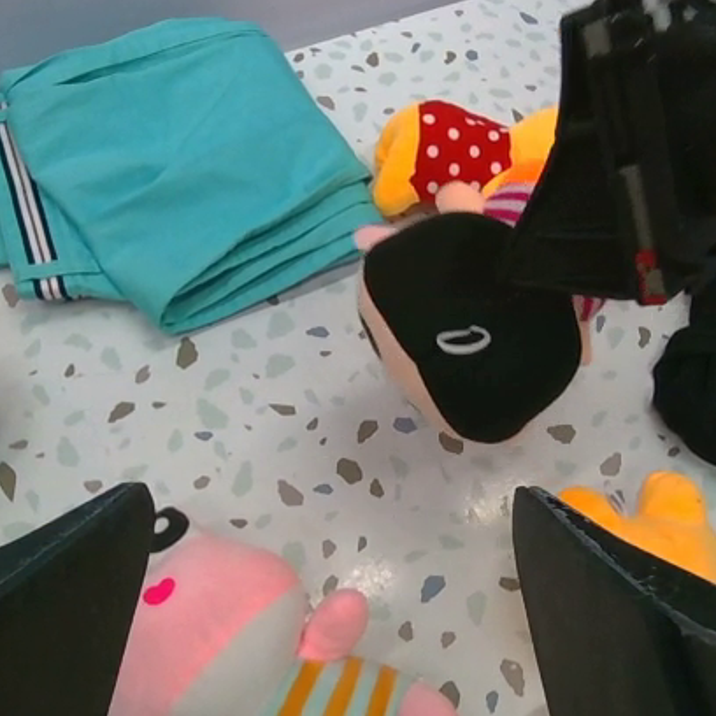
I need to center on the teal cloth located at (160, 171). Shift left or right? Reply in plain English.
Should be left.
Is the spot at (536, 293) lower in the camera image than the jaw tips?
No.
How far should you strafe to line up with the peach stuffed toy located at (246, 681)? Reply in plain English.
It comes to 47 millimeters left.
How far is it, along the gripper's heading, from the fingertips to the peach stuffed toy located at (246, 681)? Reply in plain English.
Roughly 25 millimeters ahead of the tips.
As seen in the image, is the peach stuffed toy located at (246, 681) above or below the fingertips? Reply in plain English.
The peach stuffed toy located at (246, 681) appears below the fingertips in the image.
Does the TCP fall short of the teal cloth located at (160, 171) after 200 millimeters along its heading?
Yes.
